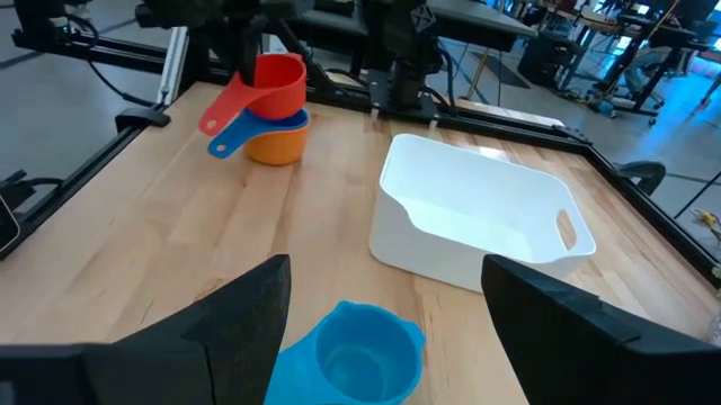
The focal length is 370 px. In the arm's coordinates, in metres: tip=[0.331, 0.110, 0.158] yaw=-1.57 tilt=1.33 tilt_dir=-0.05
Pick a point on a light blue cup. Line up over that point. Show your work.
Light blue cup: pixel (361, 354)
Spot straight below the gripper: below the picture
Offset right in the picture ≈ 0.023 m
Offset up in the picture ≈ 0.080 m
Picture right, in the arm's axes = (cos(yaw), sin(yaw)) = (cos(-1.57), sin(-1.57)) = (0.001, -1.000)
Picture up, in the arm's axes = (-sin(yaw), cos(yaw)) = (1.000, 0.001)
Move = offset right × picture right + offset up × picture up = 0.023 × (0.001, -1.000) + 0.080 × (1.000, 0.001) = (0.080, -0.023) m
Goal = tip + move = (0.331, 0.110) + (0.080, -0.023) = (0.411, 0.087) m
Length of the move = √(0.080² + (-0.023)²) = 0.083 m
Lined up before moving (within 0.02 m)? 0.083 ≥ 0.02, so no
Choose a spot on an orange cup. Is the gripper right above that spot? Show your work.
Orange cup: pixel (281, 144)
Spot straight below the gripper: below the picture
Offset right in the picture ≈ -0.081 m
Offset up in the picture ≈ 0.323 m
Picture right, in the arm's axes = (cos(yaw), sin(yaw)) = (cos(-1.57), sin(-1.57)) = (0.001, -1.000)
Picture up, in the arm's axes = (-sin(yaw), cos(yaw)) = (1.000, 0.001)
Move = offset right × picture right + offset up × picture up = -0.081 × (0.001, -1.000) + 0.323 × (1.000, 0.001) = (0.323, 0.081) m
Goal = tip + move = (0.331, 0.110) + (0.323, 0.081) = (0.654, 0.191) m
Length of the move = √(0.323² + 0.081²) = 0.333 m
Lined up (within 0.02 m)? 0.333 ≥ 0.02, so no
